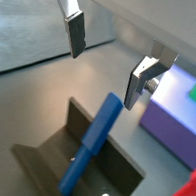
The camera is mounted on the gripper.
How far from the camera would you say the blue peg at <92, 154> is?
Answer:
The distance from the camera to the blue peg at <92, 154> is 14 cm.
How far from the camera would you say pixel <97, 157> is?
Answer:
The distance from the camera to pixel <97, 157> is 17 cm.
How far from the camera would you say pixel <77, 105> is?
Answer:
The distance from the camera to pixel <77, 105> is 17 cm.
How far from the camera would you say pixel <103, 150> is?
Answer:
The distance from the camera to pixel <103, 150> is 16 cm.
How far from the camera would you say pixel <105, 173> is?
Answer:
The distance from the camera to pixel <105, 173> is 17 cm.
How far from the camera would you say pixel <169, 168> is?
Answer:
The distance from the camera to pixel <169, 168> is 22 cm.
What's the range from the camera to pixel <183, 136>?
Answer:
In this image, the depth of pixel <183, 136> is roughly 22 cm.
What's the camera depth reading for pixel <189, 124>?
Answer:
The camera sees pixel <189, 124> at a depth of 22 cm.
